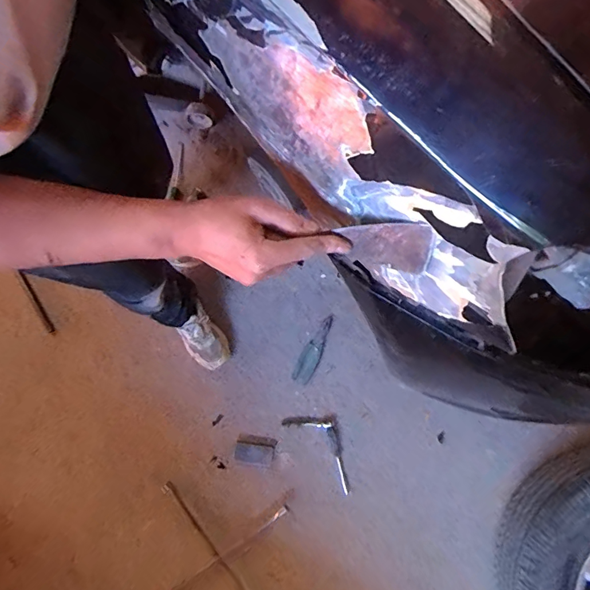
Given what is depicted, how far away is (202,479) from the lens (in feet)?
4.001

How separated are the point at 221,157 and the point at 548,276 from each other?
102.5cm

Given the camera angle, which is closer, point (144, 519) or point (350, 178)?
point (350, 178)

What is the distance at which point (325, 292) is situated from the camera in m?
1.283

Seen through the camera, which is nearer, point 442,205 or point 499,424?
point 442,205

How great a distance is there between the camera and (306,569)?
1236mm

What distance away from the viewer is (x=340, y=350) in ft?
4.105

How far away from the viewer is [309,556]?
4.145 feet

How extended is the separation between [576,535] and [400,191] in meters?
1.036

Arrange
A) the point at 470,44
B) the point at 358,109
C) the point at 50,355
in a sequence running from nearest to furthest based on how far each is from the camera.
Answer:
the point at 470,44, the point at 358,109, the point at 50,355

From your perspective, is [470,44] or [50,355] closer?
[470,44]

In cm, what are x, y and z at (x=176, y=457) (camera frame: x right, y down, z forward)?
(-34.6, 47.5, 124.3)

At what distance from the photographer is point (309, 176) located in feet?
1.367

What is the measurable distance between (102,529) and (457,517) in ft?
3.231

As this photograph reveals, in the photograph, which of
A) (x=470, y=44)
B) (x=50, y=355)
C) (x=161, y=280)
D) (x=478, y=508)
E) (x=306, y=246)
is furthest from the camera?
(x=50, y=355)

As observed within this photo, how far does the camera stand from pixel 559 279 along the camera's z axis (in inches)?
23.84

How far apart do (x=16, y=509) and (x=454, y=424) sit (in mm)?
1258

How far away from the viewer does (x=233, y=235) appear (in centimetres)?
37.1

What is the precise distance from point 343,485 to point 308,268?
0.632m

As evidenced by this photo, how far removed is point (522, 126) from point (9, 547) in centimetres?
145.8

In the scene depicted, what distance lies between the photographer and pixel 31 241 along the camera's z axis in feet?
1.187

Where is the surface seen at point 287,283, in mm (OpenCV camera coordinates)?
(-22, -36, 1292)

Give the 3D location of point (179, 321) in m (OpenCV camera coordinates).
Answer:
(-0.306, 0.069, 1.130)
